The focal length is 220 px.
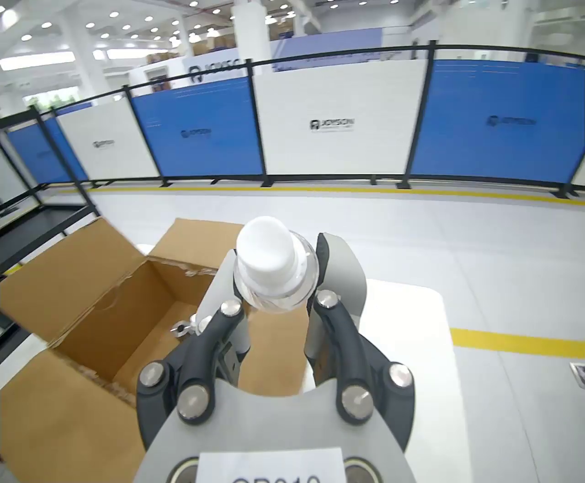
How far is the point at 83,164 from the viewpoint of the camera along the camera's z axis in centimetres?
301.4

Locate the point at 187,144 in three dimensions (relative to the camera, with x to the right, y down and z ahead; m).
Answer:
(-1.092, -1.181, 2.576)

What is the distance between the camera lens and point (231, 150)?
2.511m

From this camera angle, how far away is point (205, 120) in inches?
92.60

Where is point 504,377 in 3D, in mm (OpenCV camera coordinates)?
(985, 570, 893)

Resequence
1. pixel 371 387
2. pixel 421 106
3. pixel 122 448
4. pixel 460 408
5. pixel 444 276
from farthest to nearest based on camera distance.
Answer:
pixel 421 106
pixel 444 276
pixel 460 408
pixel 122 448
pixel 371 387

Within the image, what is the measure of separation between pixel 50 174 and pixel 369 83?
4.121 meters

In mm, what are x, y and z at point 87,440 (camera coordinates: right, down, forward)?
(-205, 206, 225)

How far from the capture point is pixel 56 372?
0.294 meters

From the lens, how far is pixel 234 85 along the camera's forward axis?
2.072 metres

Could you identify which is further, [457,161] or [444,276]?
[457,161]

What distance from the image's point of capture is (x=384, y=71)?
1.717 meters

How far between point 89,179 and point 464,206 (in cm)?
462.9

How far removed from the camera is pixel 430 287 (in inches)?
50.56

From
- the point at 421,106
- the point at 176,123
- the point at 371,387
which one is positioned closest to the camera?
the point at 371,387

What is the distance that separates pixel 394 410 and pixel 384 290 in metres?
0.507

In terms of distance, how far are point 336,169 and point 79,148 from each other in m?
3.347

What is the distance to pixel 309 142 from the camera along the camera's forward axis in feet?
7.411

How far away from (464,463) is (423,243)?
152.1cm

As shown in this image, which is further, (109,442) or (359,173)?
(359,173)

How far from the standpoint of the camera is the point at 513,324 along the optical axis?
3.477 feet

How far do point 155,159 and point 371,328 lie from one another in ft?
10.504

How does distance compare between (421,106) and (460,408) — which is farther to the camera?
(421,106)
